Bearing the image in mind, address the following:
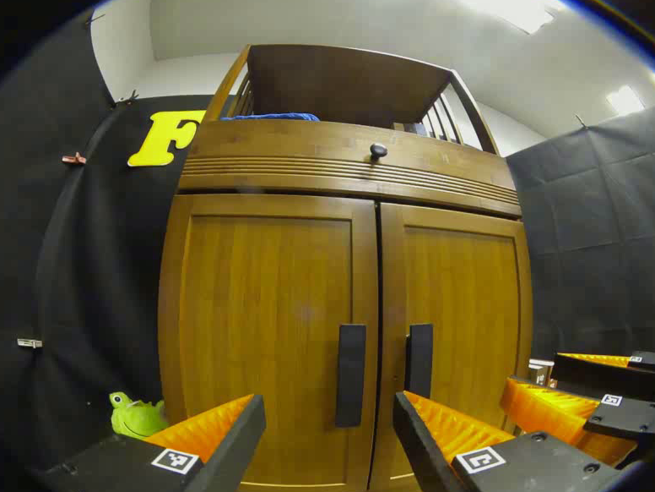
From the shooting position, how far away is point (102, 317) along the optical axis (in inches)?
23.22

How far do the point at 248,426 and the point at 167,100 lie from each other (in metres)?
1.29

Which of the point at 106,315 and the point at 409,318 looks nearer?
the point at 409,318

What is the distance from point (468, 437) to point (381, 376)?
0.26m

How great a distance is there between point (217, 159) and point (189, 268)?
18.5 centimetres

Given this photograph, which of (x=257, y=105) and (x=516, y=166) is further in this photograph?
(x=516, y=166)

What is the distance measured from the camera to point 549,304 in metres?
0.86

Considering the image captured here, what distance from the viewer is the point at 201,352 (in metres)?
0.28

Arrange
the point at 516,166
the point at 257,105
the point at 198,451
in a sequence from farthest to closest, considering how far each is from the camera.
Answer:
the point at 516,166, the point at 257,105, the point at 198,451

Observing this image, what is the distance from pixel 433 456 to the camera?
2.40 inches

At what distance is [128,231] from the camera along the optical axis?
686 mm

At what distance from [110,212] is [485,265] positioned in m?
1.02

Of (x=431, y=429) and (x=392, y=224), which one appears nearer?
(x=431, y=429)

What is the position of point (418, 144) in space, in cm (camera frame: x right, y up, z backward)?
(15.4, 20.2, -41.8)

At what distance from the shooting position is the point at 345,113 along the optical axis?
2.703ft

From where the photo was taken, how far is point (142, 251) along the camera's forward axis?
2.261ft

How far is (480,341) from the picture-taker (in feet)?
1.10

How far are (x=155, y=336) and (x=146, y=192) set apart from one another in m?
0.52

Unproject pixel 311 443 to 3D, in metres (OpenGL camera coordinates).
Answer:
(-0.022, -0.300, -0.272)

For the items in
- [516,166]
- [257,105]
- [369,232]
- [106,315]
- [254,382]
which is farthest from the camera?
[516,166]

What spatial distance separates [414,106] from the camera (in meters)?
0.76

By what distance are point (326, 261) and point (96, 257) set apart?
78.5cm

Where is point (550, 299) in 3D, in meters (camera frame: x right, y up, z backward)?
(0.978, -0.235, -0.859)
